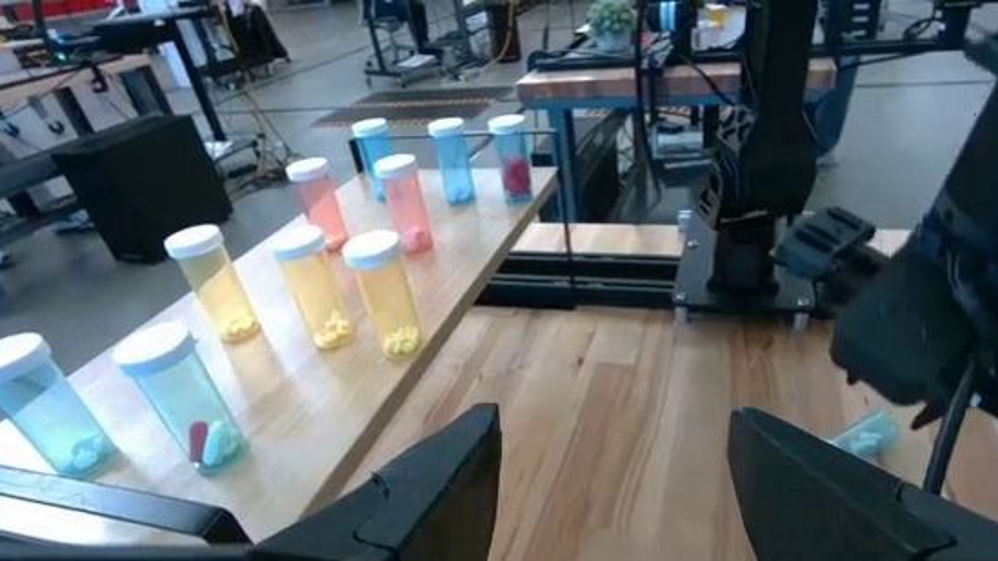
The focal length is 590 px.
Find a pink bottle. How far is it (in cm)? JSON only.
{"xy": [308, 173], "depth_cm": 38.0}
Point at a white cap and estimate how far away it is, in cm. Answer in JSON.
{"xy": [162, 344], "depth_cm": 21.6}
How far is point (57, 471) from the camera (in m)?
0.248
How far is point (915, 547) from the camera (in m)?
0.060
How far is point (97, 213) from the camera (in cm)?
268.5
